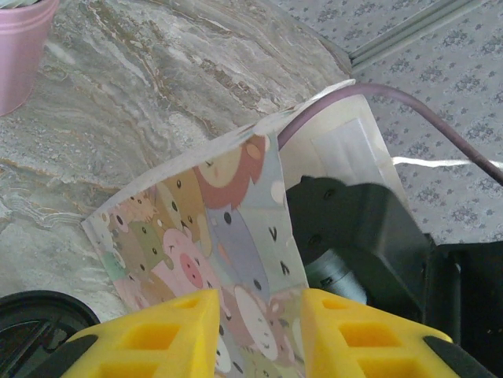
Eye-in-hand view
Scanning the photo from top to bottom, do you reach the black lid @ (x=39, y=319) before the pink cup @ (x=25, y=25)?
no
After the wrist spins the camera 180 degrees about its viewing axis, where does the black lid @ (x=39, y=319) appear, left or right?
right
